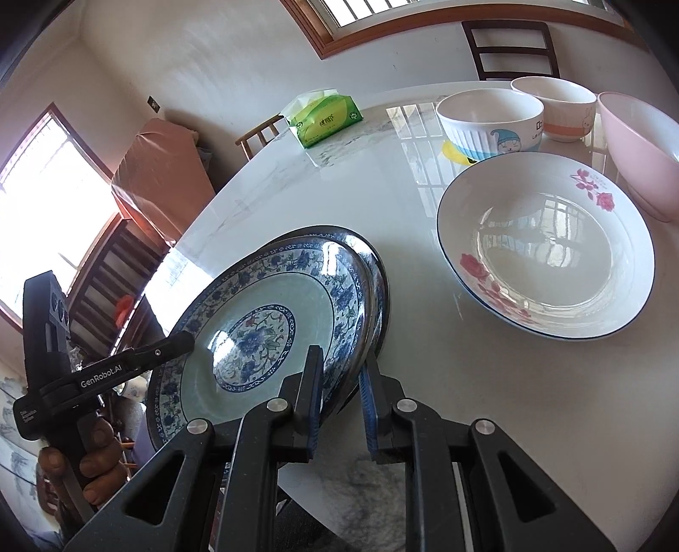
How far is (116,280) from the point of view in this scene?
1940mm

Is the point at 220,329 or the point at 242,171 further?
the point at 242,171

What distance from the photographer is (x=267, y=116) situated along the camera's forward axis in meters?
1.36

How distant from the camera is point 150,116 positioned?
1.73m

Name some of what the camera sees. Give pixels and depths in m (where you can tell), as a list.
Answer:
- green tissue pack (325, 119): 0.412 m
- white rose-patterned plate (548, 255): 0.139 m
- pink bowl (645, 157)

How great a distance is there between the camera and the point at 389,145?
318 millimetres

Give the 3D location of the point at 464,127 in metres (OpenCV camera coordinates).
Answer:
(0.107, -0.136, 0.172)

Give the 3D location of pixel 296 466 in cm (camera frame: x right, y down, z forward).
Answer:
(-2.8, 11.7, 14.3)

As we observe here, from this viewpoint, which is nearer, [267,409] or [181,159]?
[267,409]

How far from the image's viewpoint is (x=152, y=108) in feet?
5.26

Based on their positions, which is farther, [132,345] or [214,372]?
[132,345]

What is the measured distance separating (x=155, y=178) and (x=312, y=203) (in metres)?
2.06

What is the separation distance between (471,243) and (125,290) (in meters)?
2.93

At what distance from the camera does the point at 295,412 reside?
0.252 feet

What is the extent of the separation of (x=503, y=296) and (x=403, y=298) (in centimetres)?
6.9

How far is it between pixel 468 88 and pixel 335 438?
58.1cm

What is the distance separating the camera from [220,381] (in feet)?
0.58

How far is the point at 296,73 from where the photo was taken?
1.01m
